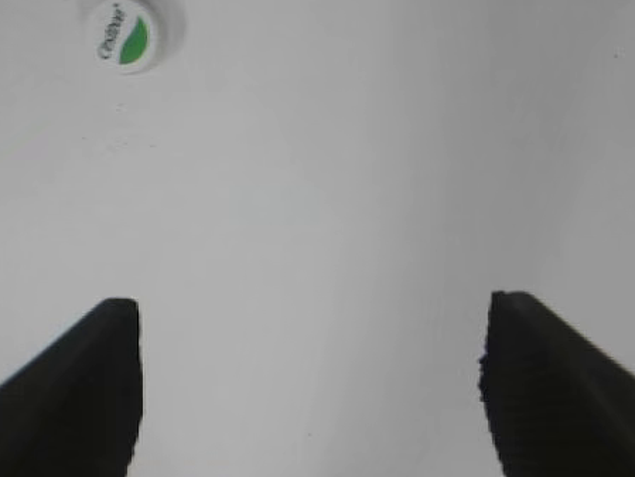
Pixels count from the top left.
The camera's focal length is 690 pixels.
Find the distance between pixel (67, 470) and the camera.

Around 91mm

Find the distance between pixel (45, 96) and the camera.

Around 309mm

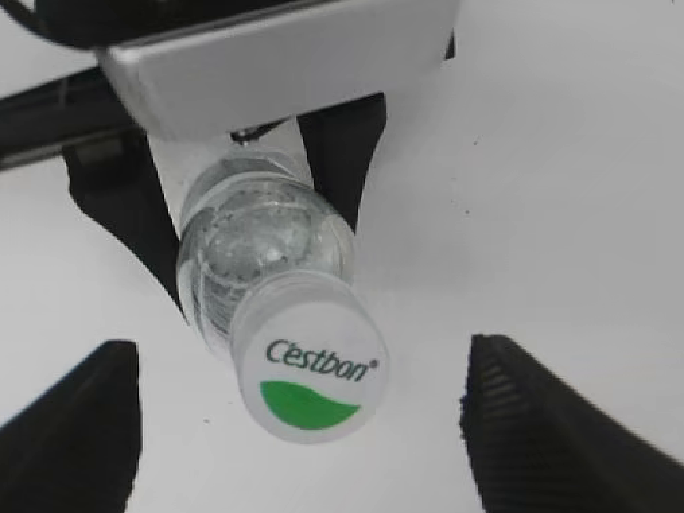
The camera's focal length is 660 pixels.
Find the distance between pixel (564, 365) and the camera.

Around 351mm

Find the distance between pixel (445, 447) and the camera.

Around 347mm

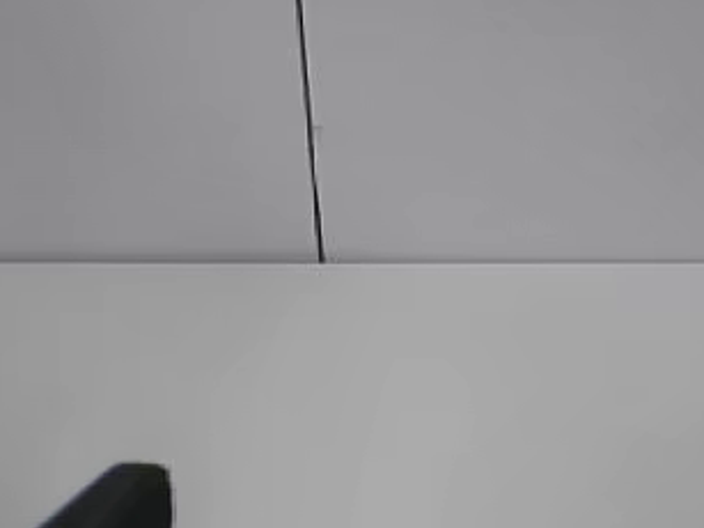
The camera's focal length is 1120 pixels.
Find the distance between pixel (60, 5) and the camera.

Around 668mm

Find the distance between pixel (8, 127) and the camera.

Around 716mm

